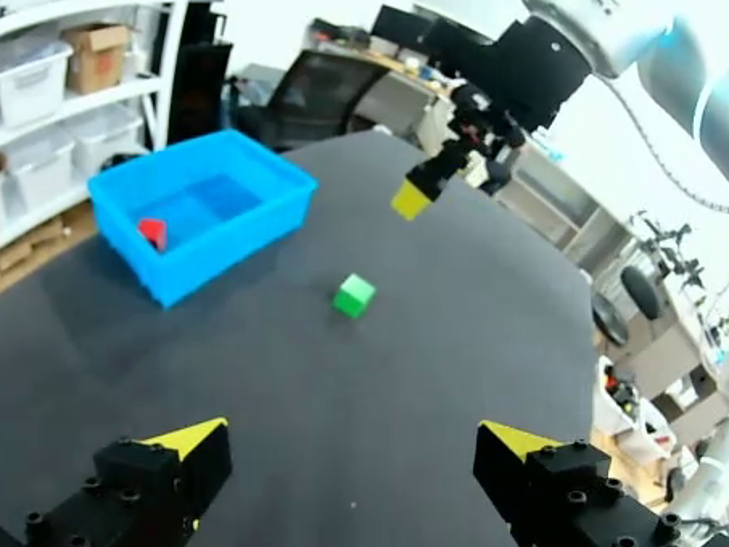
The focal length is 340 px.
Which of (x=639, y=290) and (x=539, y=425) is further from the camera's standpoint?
(x=639, y=290)

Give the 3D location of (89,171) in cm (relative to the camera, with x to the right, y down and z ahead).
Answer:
(-114.6, -46.3, 103.7)

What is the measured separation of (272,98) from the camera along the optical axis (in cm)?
115.1

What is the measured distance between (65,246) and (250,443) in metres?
1.408

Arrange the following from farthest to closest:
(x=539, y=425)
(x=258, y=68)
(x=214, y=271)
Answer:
(x=258, y=68) → (x=539, y=425) → (x=214, y=271)

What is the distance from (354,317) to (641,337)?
1.874 meters

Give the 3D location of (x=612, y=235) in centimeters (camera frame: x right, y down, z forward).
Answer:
(214.0, -37.2, 235.8)

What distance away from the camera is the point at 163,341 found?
262 millimetres

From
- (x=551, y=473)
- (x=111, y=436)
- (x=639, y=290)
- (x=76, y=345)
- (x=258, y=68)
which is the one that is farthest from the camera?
(x=258, y=68)

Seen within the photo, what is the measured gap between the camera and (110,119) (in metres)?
1.124

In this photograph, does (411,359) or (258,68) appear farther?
(258,68)

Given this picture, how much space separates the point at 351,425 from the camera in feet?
0.924

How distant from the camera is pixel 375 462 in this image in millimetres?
264

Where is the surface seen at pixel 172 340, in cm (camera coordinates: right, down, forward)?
(-17.3, 5.8, 26.7)

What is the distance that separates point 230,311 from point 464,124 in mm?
264

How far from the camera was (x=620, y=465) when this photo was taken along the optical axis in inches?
50.38

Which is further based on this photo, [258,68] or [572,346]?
[258,68]

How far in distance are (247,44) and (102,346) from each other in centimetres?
221.3

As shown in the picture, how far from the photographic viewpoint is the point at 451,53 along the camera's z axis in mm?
200

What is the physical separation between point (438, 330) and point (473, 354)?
5.6cm

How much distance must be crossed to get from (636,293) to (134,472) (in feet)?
5.926

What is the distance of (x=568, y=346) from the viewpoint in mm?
510

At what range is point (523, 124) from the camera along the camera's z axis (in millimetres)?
202
